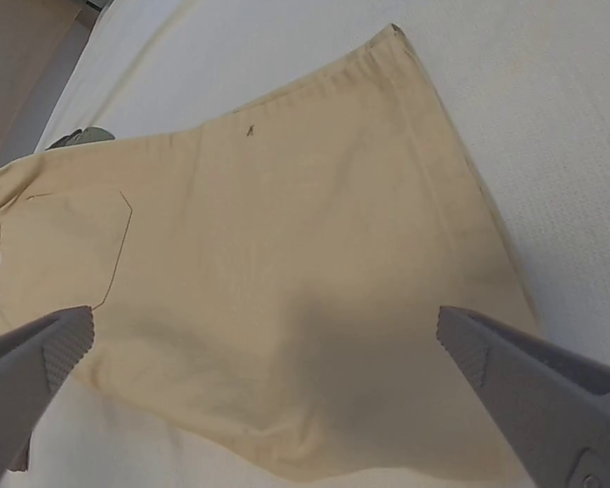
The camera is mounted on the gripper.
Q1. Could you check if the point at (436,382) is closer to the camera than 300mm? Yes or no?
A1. yes

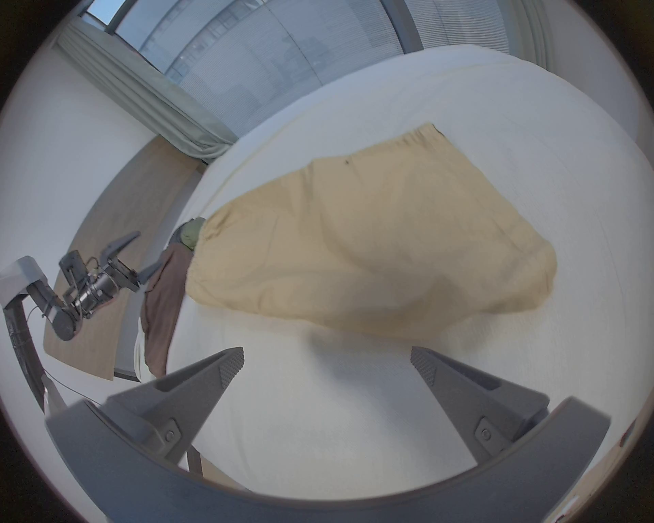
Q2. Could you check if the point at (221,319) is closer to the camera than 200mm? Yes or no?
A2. no

